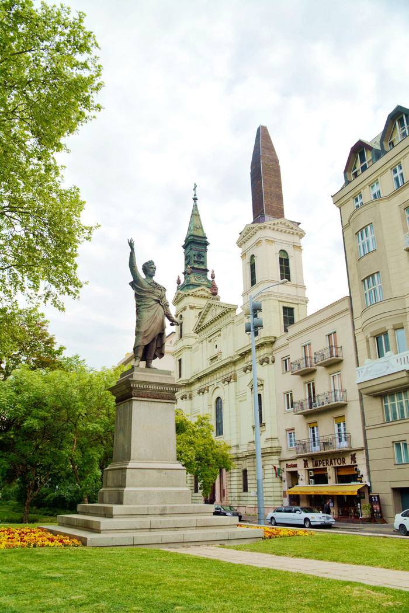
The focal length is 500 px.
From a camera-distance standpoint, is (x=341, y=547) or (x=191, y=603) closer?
(x=191, y=603)

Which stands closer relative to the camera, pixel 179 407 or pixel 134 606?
pixel 134 606

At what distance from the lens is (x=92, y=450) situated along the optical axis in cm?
3067

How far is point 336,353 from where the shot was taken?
120 ft

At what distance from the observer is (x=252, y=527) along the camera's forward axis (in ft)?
51.2

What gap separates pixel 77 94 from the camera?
16.8m

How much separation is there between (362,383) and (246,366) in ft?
69.7

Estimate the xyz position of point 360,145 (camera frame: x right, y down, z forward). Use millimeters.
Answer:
(11290, -11670, 36312)

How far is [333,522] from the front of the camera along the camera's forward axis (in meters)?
27.9

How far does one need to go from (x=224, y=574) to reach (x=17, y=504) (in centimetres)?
3643

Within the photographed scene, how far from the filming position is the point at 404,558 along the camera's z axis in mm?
10227

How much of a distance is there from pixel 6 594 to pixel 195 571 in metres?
2.90

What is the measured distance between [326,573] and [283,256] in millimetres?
46587

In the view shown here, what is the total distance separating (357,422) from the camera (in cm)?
3394

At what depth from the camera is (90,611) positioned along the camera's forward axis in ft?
18.4

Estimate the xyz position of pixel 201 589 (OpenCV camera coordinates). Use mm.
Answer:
(-43, 3790, 6730)

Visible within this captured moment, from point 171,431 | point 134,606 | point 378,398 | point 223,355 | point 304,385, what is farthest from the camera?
point 223,355

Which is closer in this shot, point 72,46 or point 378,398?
point 72,46

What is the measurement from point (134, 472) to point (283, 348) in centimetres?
3373

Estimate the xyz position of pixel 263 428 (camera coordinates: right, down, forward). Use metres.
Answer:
(5.46, 11.26, 46.25)

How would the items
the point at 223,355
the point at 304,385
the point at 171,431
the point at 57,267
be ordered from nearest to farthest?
the point at 171,431 < the point at 57,267 < the point at 304,385 < the point at 223,355

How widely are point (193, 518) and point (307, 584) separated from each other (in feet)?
18.9

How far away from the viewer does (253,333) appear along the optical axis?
26.6 metres
